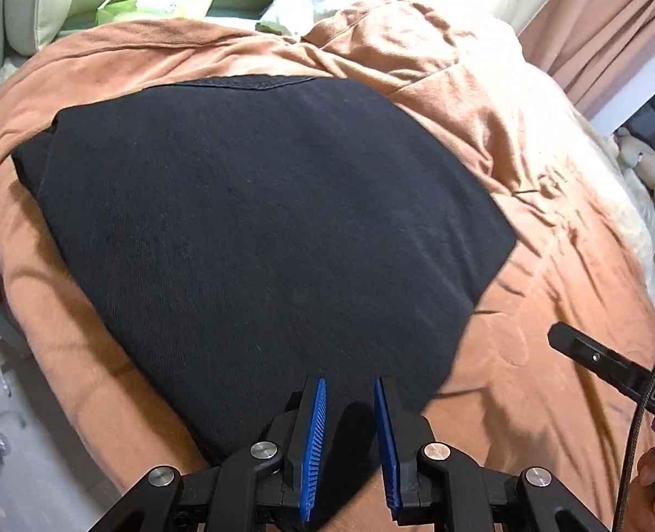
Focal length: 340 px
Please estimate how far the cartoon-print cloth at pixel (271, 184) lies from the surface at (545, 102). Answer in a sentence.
I don't see the cartoon-print cloth anywhere in the frame.

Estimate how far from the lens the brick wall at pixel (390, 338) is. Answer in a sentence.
I don't see any brick wall in this image.

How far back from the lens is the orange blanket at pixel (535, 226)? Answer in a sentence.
It's roughly 39.5cm from the lens.

